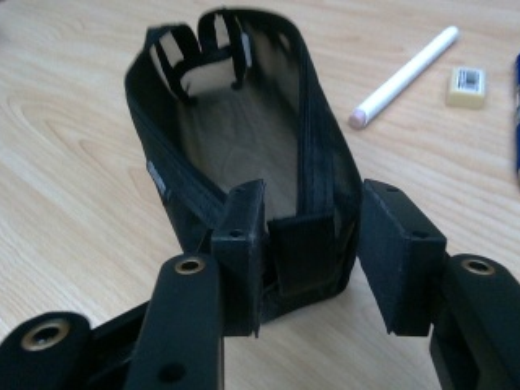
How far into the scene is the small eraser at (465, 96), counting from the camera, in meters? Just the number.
0.240
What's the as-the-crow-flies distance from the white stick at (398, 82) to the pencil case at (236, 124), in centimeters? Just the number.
12.2
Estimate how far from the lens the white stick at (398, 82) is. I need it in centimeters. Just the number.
25.6
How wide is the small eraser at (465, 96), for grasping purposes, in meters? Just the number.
0.023
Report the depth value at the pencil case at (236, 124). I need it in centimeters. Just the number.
24.9
